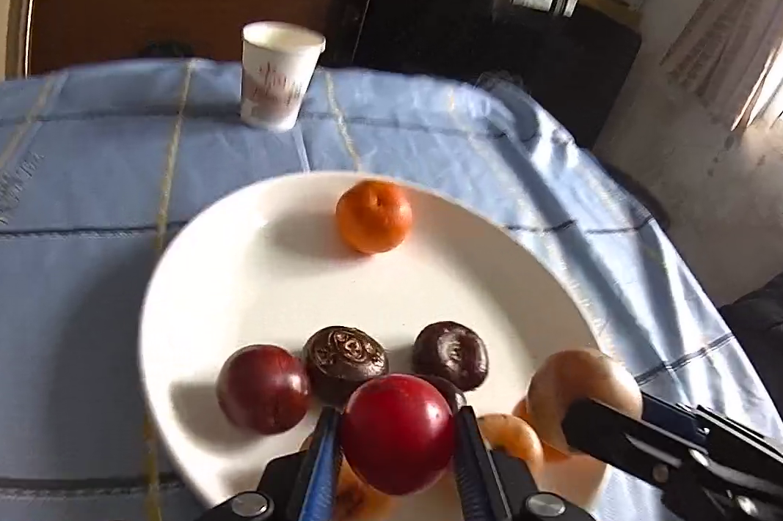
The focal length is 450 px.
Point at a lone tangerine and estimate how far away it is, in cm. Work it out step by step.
Position in the image: (373, 216)
Edge pixels: (334, 217), (413, 217)
Apparent size = 413 - 334 = 79 px
Real size ~ 4.8 cm
Depth = focal length * real size / apparent size = 450 * 4.8 / 79 = 27.3 cm
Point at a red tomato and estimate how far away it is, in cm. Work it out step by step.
Position in the image: (399, 434)
Edge pixels: (398, 374), (398, 496)
Apparent size = 496 - 374 = 122 px
Real size ~ 3.2 cm
Depth = focal length * real size / apparent size = 450 * 3.2 / 122 = 11.8 cm
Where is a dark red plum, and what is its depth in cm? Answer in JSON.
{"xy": [263, 388], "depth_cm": 17.2}
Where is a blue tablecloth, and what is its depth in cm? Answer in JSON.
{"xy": [36, 238], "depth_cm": 22.0}
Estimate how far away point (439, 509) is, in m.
0.19
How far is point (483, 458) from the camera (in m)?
0.09
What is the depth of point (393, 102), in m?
0.47
